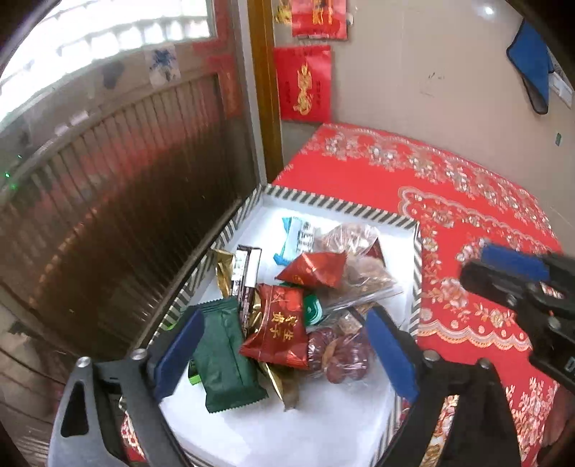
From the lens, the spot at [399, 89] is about 444 mm away.
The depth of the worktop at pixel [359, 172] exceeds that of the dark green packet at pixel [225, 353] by 232 mm.
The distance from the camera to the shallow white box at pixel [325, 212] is 295 mm.
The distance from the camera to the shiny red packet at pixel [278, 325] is 168 mm.
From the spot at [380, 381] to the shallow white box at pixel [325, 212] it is 219 mm.
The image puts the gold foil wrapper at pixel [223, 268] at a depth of 230 mm.
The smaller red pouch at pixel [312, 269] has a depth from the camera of 175 mm.
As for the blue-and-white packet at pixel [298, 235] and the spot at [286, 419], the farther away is the blue-and-white packet at pixel [298, 235].
